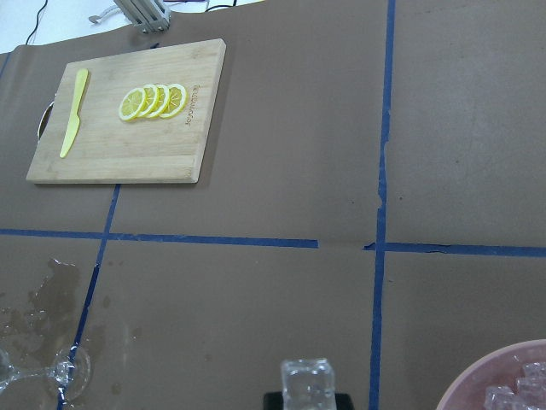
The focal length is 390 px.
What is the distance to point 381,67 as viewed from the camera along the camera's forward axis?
0.524 meters

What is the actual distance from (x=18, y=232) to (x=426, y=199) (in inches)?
24.88

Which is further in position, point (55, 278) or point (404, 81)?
point (55, 278)

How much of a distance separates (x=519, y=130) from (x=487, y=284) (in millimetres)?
177

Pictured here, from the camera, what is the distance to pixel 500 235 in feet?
1.331

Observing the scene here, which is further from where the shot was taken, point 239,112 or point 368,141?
point 239,112

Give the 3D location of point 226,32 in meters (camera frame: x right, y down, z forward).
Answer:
(-0.078, -0.281, 0.646)

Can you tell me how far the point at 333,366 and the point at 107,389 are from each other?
0.291 meters

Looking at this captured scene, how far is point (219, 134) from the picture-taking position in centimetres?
57.9

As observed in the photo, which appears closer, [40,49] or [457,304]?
[457,304]

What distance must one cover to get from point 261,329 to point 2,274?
45.5cm

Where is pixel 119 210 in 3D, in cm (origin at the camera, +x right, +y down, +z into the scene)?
(-23.2, 1.0, 59.3)

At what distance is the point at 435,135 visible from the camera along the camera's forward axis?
0.466m

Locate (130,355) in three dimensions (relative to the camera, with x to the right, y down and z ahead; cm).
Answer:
(-18.2, 19.3, 50.2)

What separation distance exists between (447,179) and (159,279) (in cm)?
38.1

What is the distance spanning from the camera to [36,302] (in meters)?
0.586

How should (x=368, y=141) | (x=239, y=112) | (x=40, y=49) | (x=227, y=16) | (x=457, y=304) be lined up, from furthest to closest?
(x=40, y=49) > (x=227, y=16) > (x=239, y=112) > (x=368, y=141) > (x=457, y=304)

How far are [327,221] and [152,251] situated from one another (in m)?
0.248

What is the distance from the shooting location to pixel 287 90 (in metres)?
0.564

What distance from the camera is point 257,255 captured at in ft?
1.612

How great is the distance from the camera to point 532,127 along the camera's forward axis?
43.1cm

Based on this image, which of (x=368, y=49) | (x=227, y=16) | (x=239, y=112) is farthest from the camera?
(x=227, y=16)

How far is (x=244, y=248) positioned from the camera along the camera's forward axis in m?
0.501
